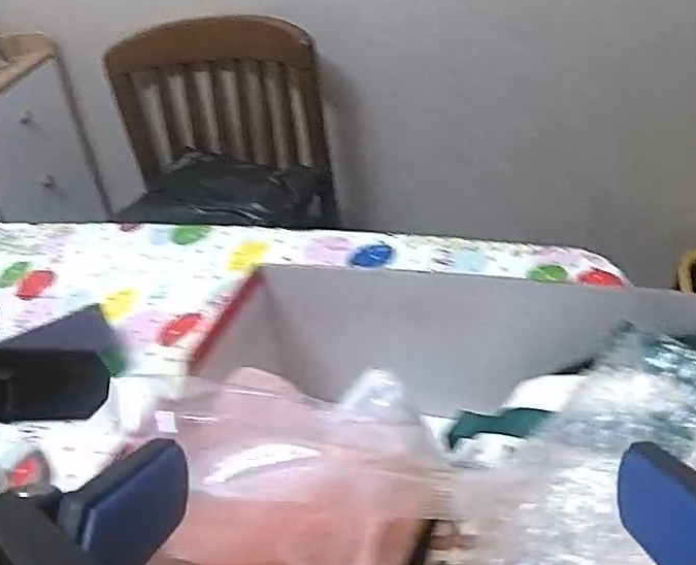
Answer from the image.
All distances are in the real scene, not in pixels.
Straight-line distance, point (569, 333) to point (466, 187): 1.00 metres.
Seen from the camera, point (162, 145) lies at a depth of 1.45 metres.
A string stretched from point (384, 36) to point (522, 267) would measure 0.77 metres.
